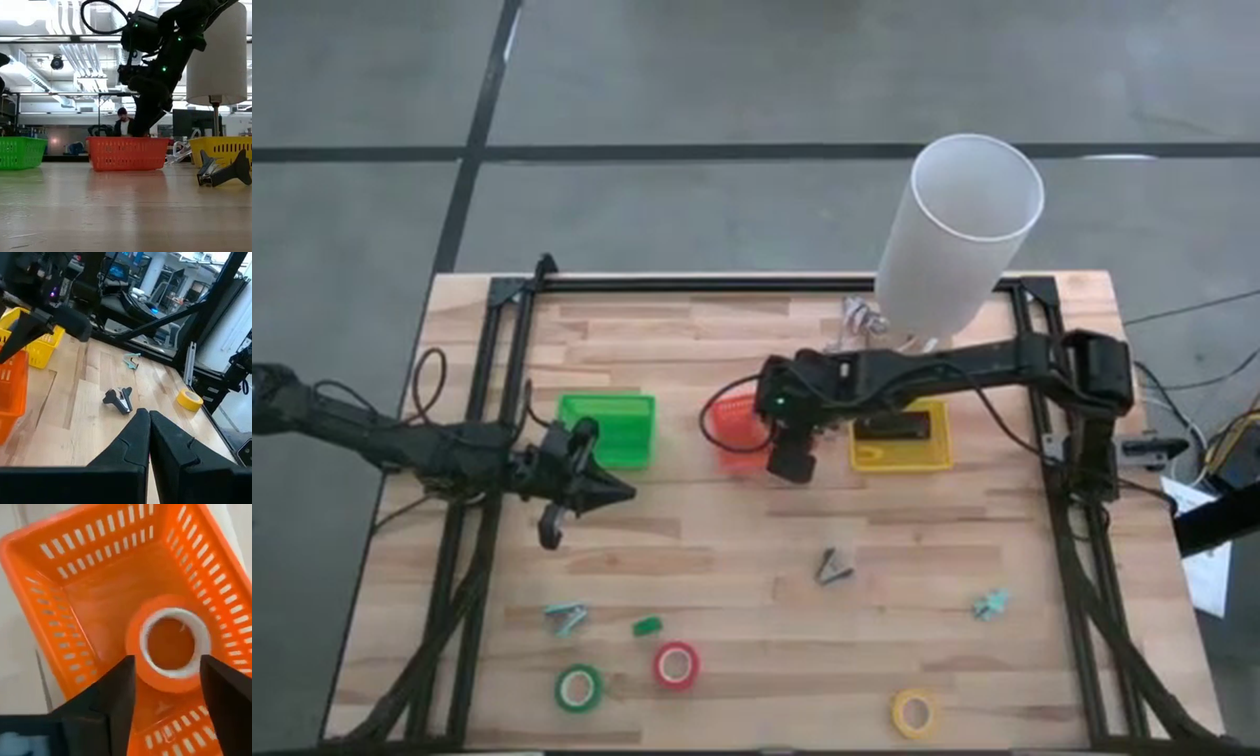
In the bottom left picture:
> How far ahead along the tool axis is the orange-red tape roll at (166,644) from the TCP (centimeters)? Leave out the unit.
5.7
